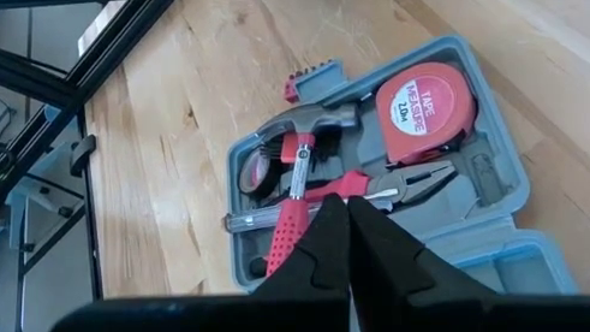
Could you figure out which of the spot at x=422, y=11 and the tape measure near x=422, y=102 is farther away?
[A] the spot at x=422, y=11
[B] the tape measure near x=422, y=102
A

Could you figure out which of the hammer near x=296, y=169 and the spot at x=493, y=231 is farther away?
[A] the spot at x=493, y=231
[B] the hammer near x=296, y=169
B

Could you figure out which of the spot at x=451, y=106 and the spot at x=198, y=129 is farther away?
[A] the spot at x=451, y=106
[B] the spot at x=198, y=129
B

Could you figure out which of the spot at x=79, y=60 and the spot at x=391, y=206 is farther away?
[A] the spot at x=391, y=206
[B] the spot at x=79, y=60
B

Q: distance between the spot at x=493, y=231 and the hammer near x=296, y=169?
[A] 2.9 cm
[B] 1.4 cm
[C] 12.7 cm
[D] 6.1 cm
C

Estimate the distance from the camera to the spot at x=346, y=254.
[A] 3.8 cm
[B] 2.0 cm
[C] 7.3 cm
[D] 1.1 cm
C

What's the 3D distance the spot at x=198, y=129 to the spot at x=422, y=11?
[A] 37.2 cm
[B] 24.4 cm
B

